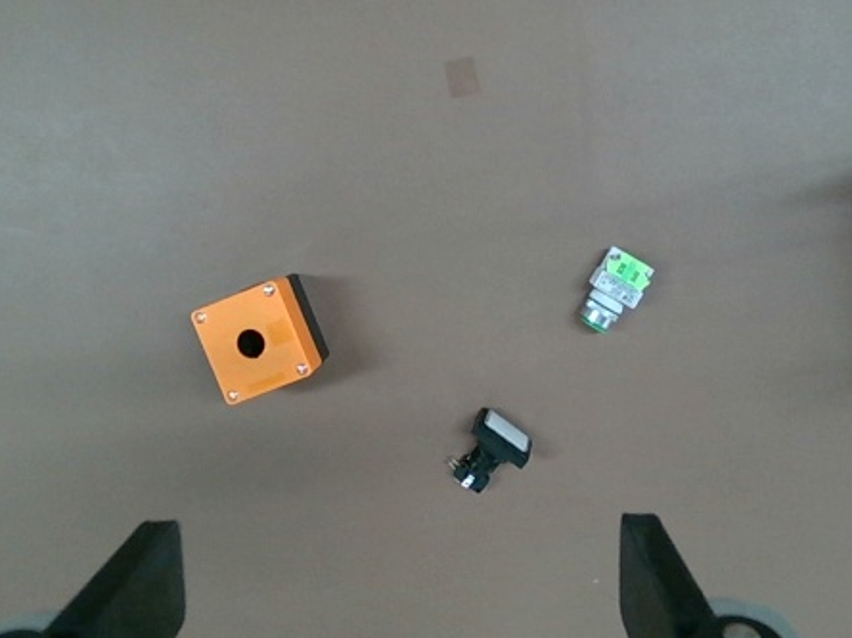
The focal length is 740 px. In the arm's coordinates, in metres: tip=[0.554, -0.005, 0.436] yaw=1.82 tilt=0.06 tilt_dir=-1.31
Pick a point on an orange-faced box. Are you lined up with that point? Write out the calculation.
Orange-faced box: at (261, 336)
Spot straight below the gripper: (474, 281)
Gap right in the picture ~ -0.159 m
Gap up in the picture ~ -0.032 m
Picture right, in the arm's axes = (cos(yaw), sin(yaw)) = (cos(1.82), sin(1.82)) = (-0.247, 0.969)
Picture up, in the arm's axes = (-sin(yaw), cos(yaw)) = (-0.969, -0.247)
Move = gap right * picture right + gap up * picture up = -0.159 * (-0.247, 0.969) + (-0.032) * (-0.969, -0.247) = (0.070, -0.146) m
Target = tip + move = (0.554, -0.005) + (0.070, -0.146) = (0.624, -0.151) m
Length of the move = sqrt(0.070**2 + (-0.146)**2) = 0.162 m
Lined up (within 0.02 m)? 0.162 >= 0.02, so no
